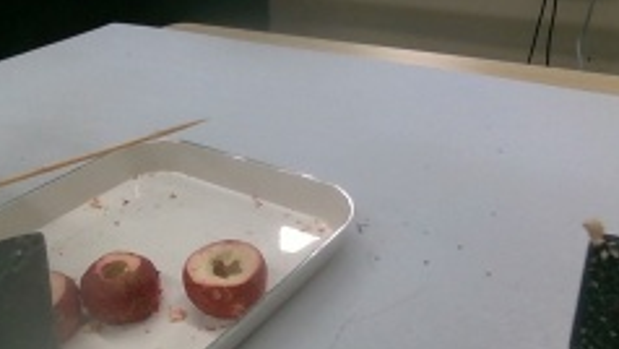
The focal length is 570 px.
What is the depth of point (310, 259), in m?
0.216
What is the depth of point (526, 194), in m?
0.278
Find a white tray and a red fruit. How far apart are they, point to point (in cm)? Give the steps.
White tray: at (170, 196), depth ≈ 29.9 cm
Red fruit: at (224, 266), depth ≈ 22.1 cm
Gap in the image plane ≈ 4.5 cm
Depth gap = 29.9 − 22.1 = 7.8 cm
Distance = √(gap in the image plane² + depth gap²) = √(4.5² + 7.8²) = 9.0 cm
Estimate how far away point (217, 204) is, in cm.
28.8
